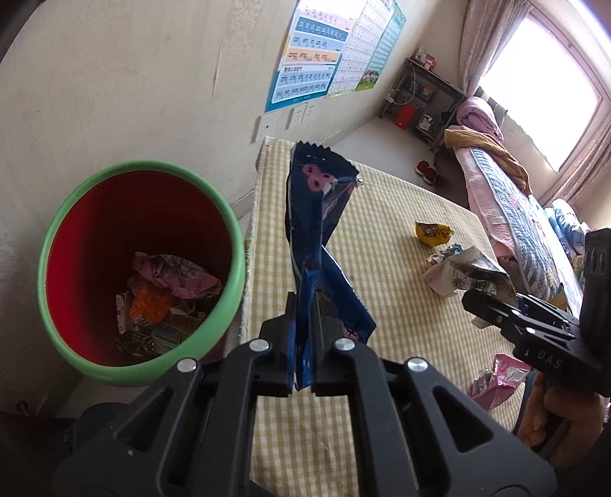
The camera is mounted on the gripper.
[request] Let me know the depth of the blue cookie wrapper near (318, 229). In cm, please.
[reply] About 9.5cm.
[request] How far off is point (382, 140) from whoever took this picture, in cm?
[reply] About 171.3cm.
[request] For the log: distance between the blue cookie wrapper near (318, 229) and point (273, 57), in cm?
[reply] About 54.3cm.
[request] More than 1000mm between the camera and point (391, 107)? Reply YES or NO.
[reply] YES.
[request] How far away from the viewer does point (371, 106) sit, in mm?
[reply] About 1671mm.
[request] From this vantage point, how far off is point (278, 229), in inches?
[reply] About 11.0in.
